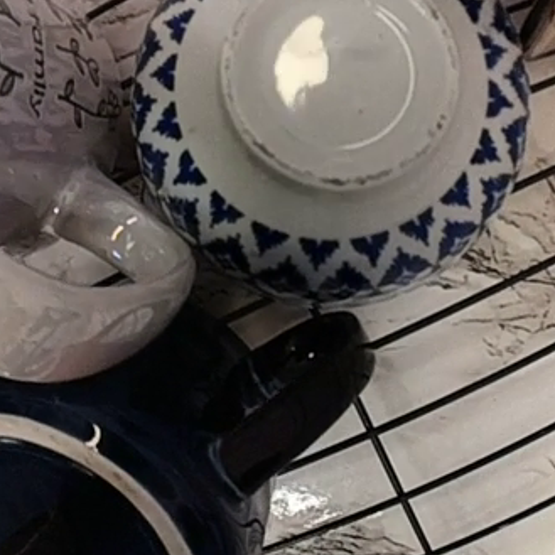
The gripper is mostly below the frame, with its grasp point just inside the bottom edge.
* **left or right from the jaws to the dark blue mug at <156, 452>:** left
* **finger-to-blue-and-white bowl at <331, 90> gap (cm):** 8.7
